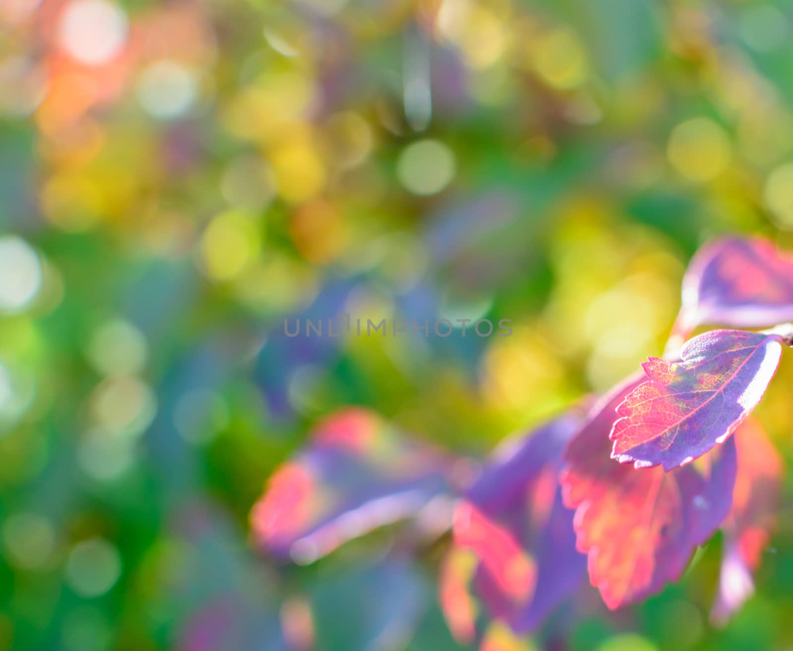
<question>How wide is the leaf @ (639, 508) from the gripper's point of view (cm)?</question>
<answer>approximately 2.5 centimeters</answer>
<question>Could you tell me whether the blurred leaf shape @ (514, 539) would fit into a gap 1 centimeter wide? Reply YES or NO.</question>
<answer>NO</answer>
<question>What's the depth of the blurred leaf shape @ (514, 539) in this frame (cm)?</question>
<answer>approximately 20.3 centimeters</answer>
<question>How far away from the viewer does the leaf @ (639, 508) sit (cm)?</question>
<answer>approximately 16.7 centimeters</answer>
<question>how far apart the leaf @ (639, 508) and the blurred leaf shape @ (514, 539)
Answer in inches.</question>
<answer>approximately 1.6 inches</answer>
